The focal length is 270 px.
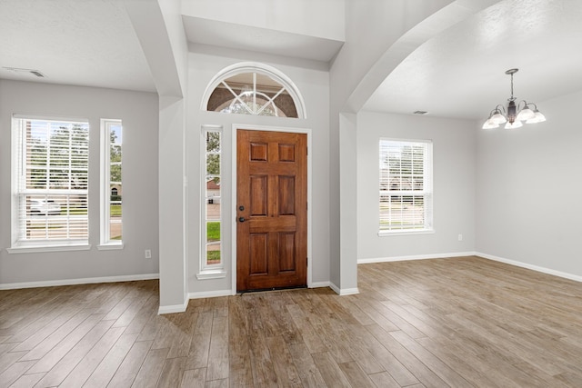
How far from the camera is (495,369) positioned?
77.7 inches

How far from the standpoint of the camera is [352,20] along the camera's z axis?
3094mm

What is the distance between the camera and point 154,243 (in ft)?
13.5

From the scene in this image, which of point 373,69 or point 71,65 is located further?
point 71,65

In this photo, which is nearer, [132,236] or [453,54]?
[453,54]

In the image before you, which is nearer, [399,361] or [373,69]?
[399,361]

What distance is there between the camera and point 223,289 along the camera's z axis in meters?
3.38

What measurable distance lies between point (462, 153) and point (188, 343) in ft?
19.7

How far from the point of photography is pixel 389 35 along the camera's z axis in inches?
94.8

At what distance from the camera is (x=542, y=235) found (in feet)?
14.9

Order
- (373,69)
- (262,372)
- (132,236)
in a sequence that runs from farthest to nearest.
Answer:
(132,236), (373,69), (262,372)

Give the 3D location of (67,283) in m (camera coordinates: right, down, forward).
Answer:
(-3.20, 1.29, 3.82)

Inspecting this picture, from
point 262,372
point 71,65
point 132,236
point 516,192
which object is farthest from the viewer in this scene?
point 516,192

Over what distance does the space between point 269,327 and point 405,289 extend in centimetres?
207

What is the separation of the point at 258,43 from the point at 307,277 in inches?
121

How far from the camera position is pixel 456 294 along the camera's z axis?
11.3 ft

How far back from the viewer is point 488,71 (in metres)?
3.42

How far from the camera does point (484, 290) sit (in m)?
3.62

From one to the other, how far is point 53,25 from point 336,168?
331 centimetres

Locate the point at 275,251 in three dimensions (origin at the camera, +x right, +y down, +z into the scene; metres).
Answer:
(-0.21, 0.76, 3.55)

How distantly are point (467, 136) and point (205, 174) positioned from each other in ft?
17.9

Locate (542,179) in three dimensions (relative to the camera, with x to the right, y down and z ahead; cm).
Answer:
(432, -25, 458)

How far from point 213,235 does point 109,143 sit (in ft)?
7.60
